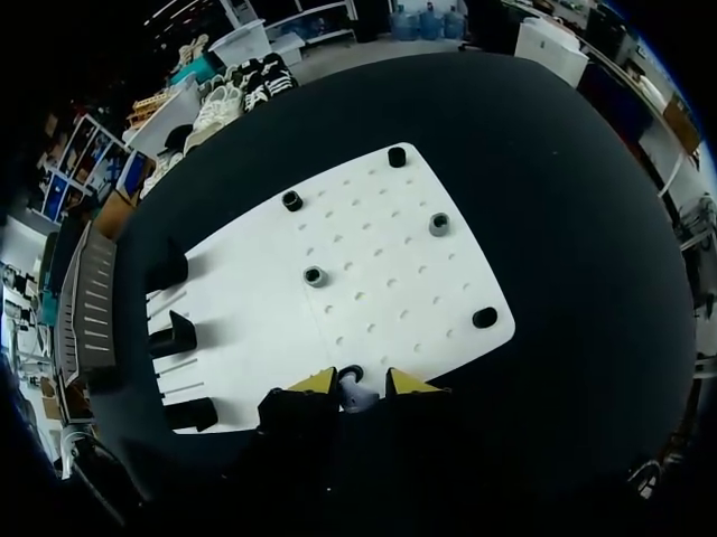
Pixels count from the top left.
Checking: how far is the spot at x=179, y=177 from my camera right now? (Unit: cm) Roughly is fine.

23 centimetres

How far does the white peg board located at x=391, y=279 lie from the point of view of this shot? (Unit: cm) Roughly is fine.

14 centimetres

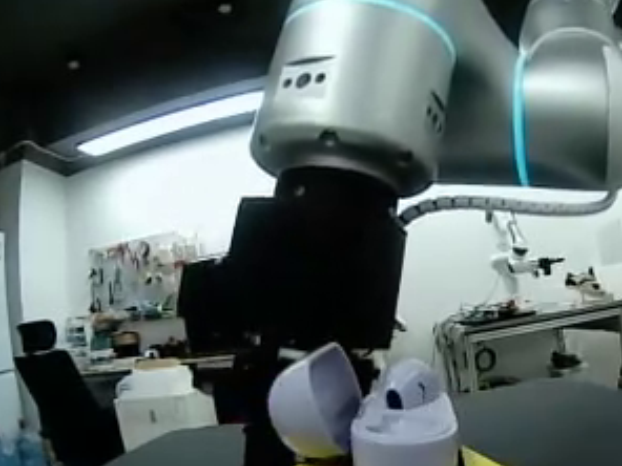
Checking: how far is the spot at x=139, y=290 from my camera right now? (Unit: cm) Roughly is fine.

344 centimetres

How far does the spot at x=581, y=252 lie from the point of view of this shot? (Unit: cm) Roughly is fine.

278 centimetres

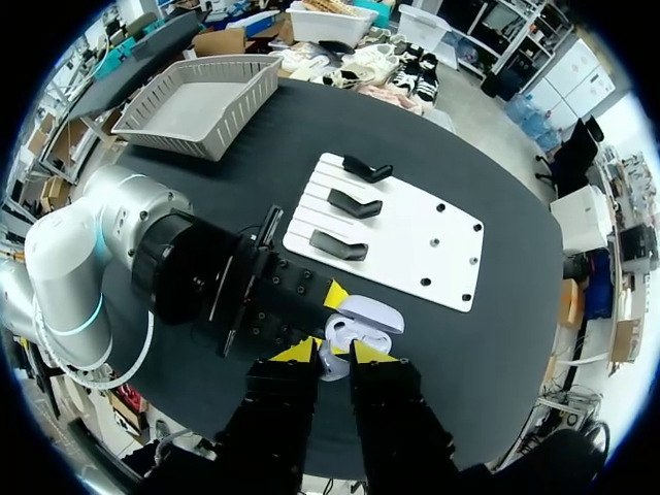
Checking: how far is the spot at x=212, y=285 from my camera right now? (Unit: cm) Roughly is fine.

15 centimetres

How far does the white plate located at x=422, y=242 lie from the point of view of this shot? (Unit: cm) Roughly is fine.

30 centimetres

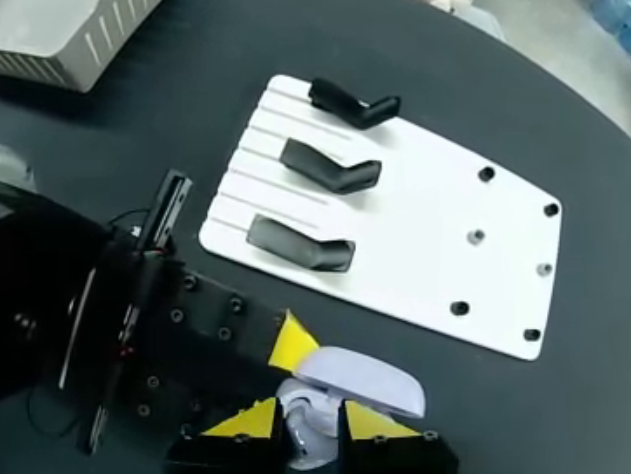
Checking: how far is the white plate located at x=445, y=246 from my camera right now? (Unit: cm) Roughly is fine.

28 centimetres

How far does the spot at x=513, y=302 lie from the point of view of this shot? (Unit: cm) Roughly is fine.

28 centimetres

